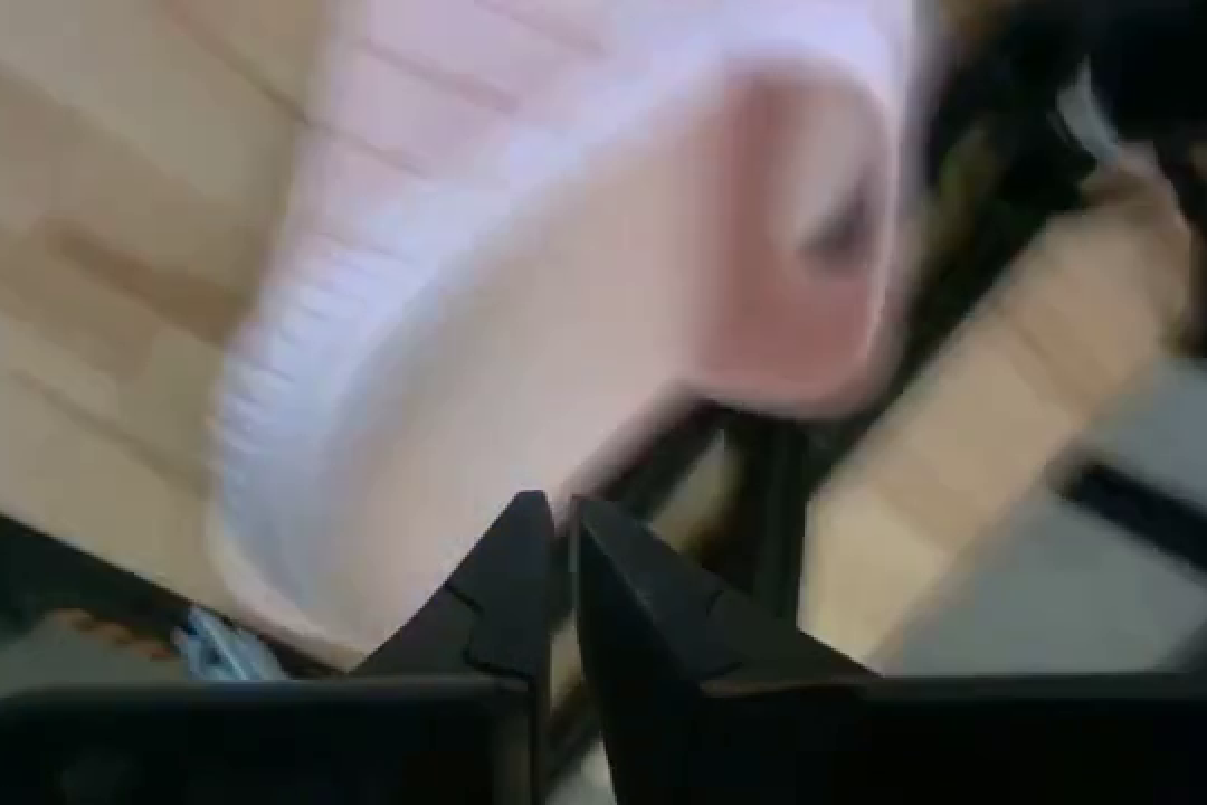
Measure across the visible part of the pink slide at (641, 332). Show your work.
Physical size ≈ 23.8 cm
Edges: (242, 332), (888, 332)
Apparent size = 888 - 242 = 646 px
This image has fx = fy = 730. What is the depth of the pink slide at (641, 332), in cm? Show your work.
Depth = focal length · physical size / apparent size = 730 · 23.8 / 646 = 26.9 cm
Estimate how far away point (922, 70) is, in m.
0.26
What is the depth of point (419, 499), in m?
0.28
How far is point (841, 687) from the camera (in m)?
0.04
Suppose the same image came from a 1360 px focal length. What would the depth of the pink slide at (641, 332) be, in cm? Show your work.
Depth = focal length · physical size / apparent size = 1360 · 23.8 / 646 = 50.1 cm
